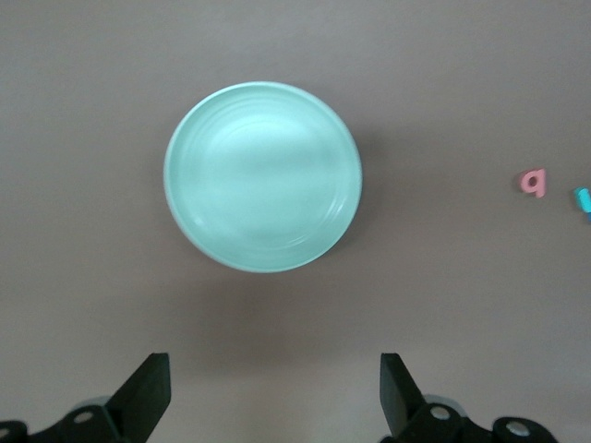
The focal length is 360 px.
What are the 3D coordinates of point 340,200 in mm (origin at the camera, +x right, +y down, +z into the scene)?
(44, -26, 378)

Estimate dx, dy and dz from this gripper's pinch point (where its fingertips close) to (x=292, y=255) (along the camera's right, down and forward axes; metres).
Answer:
(0.004, -0.030, 0.232)

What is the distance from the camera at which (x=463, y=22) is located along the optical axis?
335 mm

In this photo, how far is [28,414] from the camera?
0.493 m

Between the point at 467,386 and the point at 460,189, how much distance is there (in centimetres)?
28.6

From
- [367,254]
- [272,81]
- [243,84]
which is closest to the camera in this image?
[243,84]

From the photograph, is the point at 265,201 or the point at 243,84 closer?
the point at 243,84

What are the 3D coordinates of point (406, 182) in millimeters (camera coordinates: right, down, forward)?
(118, -47, 389)

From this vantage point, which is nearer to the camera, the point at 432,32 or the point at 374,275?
the point at 432,32

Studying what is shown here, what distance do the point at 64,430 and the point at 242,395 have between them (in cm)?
43.0

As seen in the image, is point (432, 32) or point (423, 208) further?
point (423, 208)

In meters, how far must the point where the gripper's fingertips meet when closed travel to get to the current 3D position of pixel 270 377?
0.347

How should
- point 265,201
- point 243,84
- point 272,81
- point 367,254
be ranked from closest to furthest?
point 243,84
point 272,81
point 265,201
point 367,254

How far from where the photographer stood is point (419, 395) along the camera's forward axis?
116 mm

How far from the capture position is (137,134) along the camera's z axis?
1.196ft

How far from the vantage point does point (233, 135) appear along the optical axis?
0.362 m

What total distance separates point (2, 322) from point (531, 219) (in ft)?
2.127

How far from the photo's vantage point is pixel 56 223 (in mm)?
396

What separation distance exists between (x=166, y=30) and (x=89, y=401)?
1.574 ft

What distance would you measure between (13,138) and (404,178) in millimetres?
409

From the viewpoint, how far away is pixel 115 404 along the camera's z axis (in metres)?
0.114

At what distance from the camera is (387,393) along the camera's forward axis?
0.138 meters

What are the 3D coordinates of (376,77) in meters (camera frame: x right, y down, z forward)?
(0.077, -0.146, 0.351)

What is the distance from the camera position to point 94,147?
14.49 inches

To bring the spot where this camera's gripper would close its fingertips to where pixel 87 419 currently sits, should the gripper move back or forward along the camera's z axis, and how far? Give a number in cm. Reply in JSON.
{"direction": "back", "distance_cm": 6.3}

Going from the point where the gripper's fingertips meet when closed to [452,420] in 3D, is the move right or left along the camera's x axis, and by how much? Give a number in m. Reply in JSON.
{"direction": "right", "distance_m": 0.054}

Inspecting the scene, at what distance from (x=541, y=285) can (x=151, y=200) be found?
0.475m
